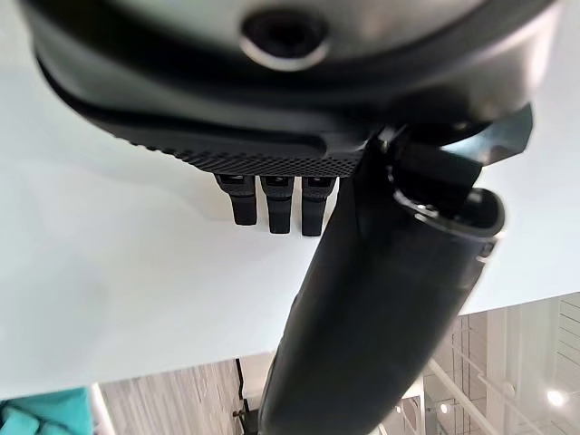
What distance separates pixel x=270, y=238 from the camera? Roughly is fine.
0.24 m
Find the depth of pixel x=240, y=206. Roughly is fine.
0.20 m
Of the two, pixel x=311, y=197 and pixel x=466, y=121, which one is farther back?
Pixel x=311, y=197
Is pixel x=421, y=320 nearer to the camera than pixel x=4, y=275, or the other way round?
Pixel x=421, y=320
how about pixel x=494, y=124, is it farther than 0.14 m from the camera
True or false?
False
